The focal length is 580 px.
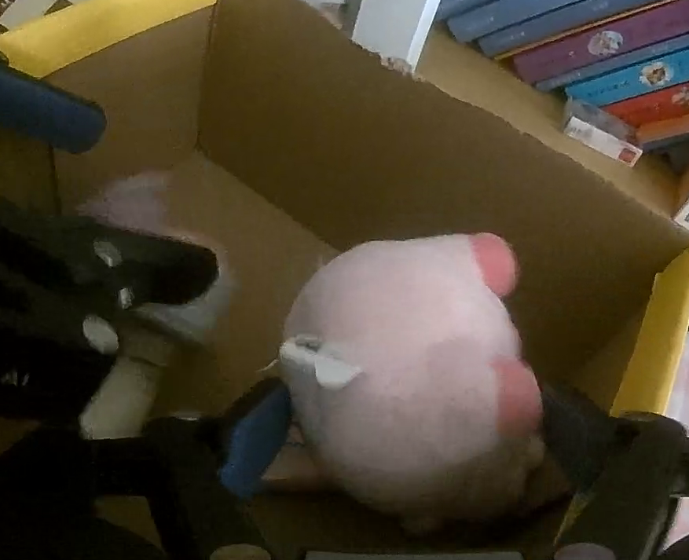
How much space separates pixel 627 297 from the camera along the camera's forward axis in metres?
0.206

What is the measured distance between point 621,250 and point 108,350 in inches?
7.01

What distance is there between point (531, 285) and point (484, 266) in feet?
0.324

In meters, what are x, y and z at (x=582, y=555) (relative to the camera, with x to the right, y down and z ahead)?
(0.025, 0.031, 0.055)

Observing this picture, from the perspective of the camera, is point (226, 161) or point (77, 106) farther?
point (226, 161)

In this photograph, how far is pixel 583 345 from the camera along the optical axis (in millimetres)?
232

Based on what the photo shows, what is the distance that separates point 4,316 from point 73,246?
0.030m

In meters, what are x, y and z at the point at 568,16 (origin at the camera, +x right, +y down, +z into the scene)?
(0.143, -0.171, 0.333)

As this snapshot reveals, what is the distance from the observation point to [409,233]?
259 millimetres

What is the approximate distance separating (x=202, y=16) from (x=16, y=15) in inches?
5.54

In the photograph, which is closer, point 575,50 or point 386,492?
point 386,492

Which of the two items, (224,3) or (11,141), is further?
(224,3)

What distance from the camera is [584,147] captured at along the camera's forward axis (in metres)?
0.343

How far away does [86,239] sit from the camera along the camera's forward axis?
10.7 cm

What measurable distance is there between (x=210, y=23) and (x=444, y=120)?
0.124 m

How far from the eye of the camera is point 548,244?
0.710 ft

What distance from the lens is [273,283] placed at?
0.906ft

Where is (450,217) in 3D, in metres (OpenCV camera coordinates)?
(0.044, -0.026, 0.239)

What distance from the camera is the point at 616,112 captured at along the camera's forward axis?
35.1cm

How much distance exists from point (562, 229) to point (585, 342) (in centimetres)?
5.4

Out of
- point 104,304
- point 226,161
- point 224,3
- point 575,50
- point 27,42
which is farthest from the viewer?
point 575,50

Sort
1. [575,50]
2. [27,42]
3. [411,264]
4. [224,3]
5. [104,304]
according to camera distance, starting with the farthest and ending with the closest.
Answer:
[575,50] → [224,3] → [27,42] → [411,264] → [104,304]

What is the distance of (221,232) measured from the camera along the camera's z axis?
288 mm
